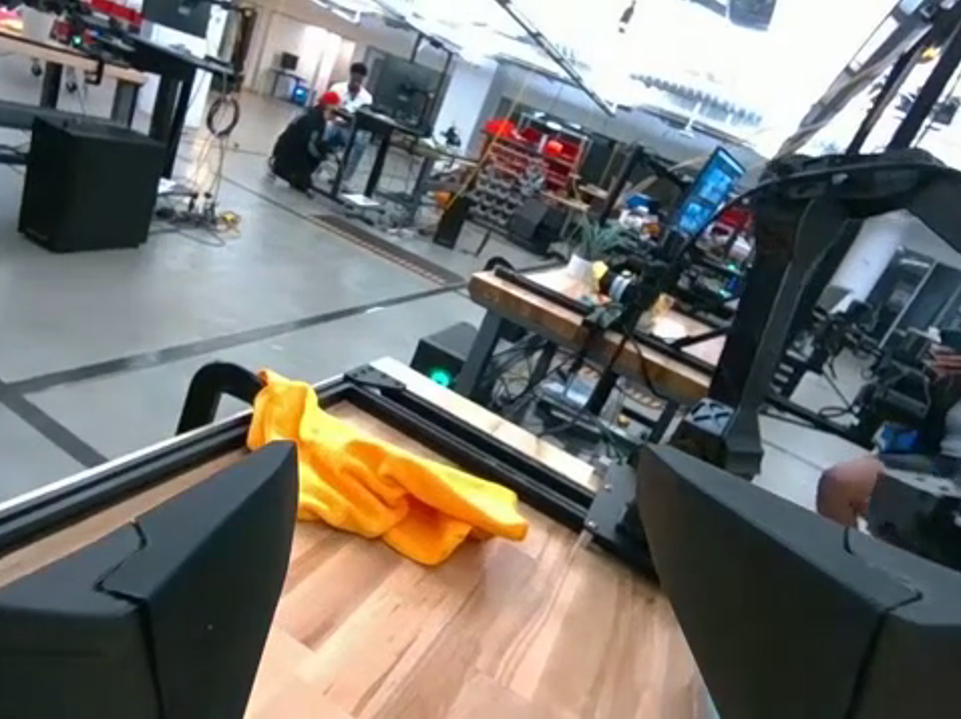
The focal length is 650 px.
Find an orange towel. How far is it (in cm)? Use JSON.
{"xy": [374, 478], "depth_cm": 54.8}
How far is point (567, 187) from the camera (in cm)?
496.4
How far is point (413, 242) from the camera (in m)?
5.53
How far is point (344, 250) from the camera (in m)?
4.91
